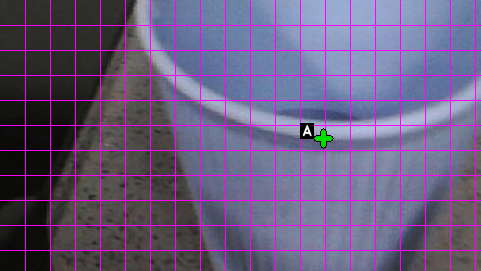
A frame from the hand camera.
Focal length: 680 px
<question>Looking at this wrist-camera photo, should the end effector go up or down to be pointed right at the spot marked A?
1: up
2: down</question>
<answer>1</answer>
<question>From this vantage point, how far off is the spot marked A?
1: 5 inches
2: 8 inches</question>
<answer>1</answer>
